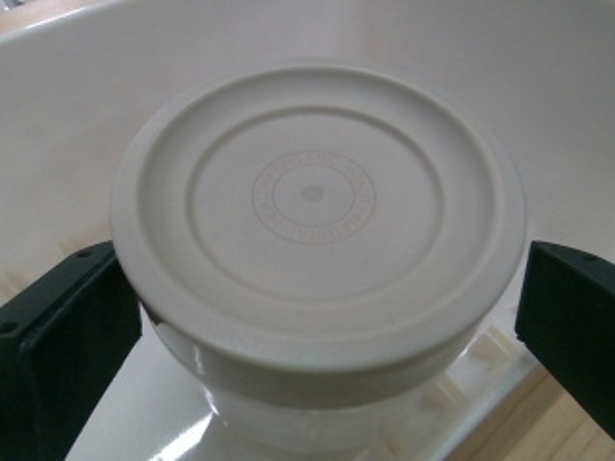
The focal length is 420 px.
pixel 2,287 camera range: 151 millimetres
pixel 4,133 camera range: 123 millimetres
pixel 446,400 camera range: 143 millimetres
pixel 106,37 camera range: 127 millimetres
pixel 152,419 camera range: 140 millimetres
pixel 58,91 camera range: 126 millimetres
real distance pixel 446,400 to pixel 2,287: 165 millimetres
